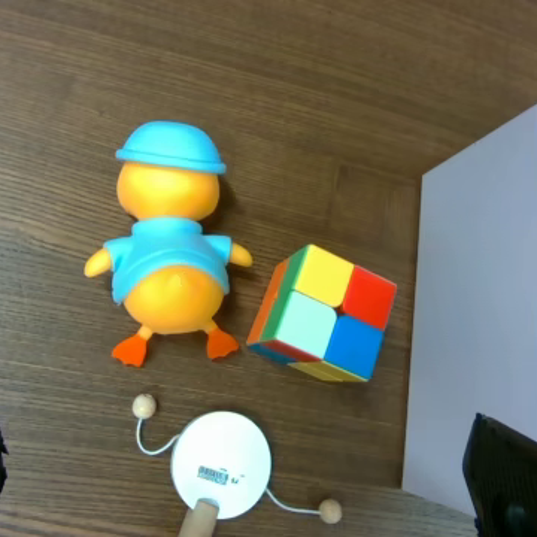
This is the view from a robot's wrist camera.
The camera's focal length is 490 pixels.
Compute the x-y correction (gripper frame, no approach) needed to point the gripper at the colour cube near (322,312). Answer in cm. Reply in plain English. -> The alignment correction needed for the colour cube near (322,312) in the tool frame is 4.0 cm to the right and 4.3 cm down.
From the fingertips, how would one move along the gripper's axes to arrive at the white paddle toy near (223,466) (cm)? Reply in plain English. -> I'd say 0.6 cm to the left, 11.8 cm down and 9.9 cm forward.
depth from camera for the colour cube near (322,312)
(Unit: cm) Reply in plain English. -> About 22.2 cm.
